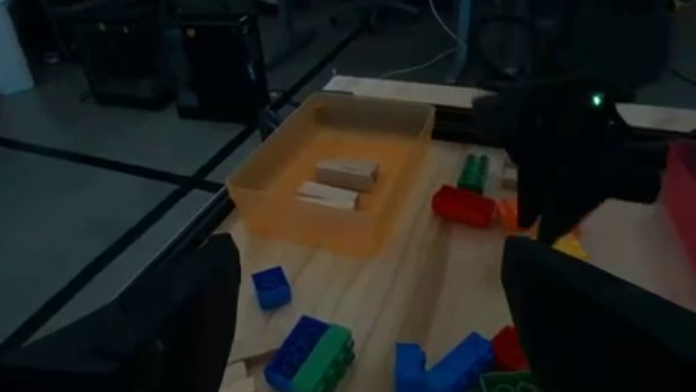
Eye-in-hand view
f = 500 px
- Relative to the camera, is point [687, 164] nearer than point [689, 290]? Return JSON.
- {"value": false}
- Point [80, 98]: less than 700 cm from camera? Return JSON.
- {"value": true}
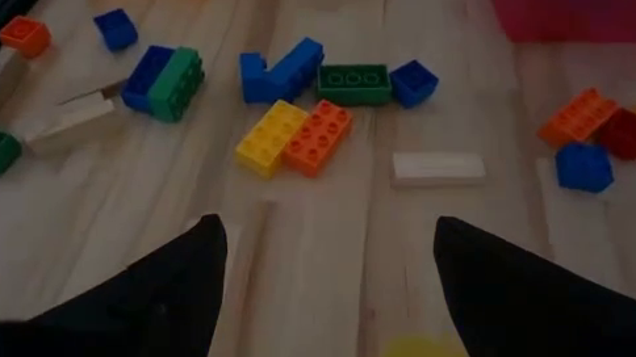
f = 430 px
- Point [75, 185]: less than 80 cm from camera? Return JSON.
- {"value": true}
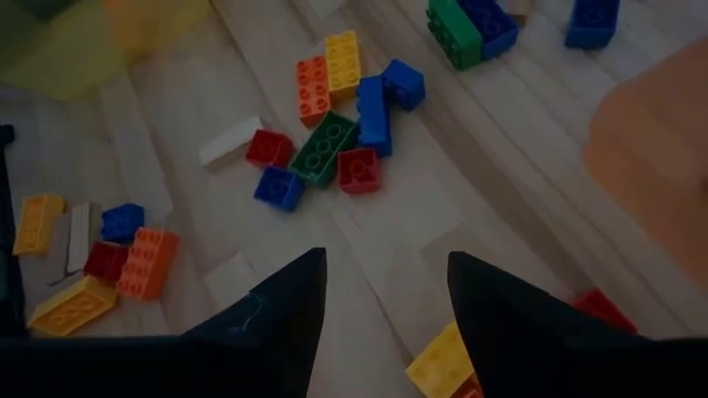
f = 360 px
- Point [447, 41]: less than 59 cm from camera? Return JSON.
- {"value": true}
